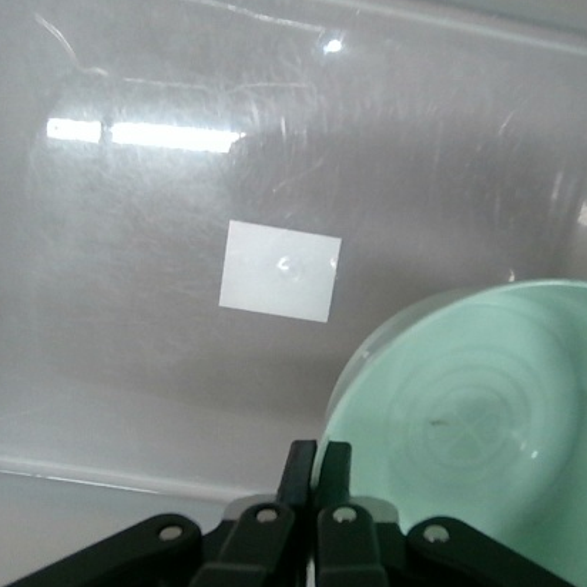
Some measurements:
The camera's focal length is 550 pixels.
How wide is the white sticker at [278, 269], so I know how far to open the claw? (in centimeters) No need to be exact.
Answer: ~4cm
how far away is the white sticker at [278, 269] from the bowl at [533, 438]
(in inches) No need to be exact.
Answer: ~5in
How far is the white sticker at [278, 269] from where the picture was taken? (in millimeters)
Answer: ~224mm
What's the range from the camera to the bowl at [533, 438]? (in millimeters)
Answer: ~214mm
